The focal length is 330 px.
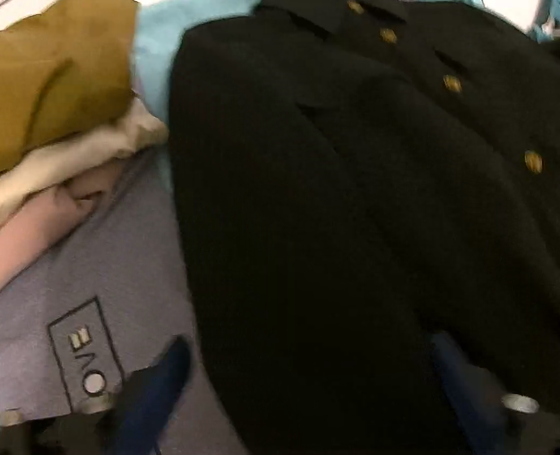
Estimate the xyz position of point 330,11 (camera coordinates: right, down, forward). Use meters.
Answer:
(0.046, -0.215, 0.276)

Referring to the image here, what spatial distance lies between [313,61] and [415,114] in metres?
0.088

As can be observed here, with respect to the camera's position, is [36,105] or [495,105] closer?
[36,105]

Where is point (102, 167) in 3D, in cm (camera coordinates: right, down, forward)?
(-11.2, -3.9, 18.6)

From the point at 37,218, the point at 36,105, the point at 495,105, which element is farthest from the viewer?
the point at 495,105

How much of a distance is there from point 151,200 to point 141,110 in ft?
0.190

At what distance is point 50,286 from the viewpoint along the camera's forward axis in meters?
0.167

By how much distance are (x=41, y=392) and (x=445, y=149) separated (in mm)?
274

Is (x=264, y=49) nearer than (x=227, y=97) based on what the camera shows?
No

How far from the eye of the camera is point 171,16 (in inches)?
12.56

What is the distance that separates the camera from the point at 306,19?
275 millimetres

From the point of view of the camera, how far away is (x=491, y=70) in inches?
8.85

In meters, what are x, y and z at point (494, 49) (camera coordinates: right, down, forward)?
(0.204, -0.180, 0.240)

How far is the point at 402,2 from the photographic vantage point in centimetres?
31.4

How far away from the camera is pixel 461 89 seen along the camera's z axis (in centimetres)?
21.6

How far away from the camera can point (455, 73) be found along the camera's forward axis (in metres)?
0.227

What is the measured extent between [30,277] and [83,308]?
0.180 feet

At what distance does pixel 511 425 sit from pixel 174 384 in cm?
9.6

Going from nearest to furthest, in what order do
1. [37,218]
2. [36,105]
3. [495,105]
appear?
[36,105] < [37,218] < [495,105]

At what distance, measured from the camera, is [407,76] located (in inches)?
8.79

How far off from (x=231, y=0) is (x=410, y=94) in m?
0.272

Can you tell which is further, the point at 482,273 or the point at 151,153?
the point at 151,153

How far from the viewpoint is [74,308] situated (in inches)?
6.28
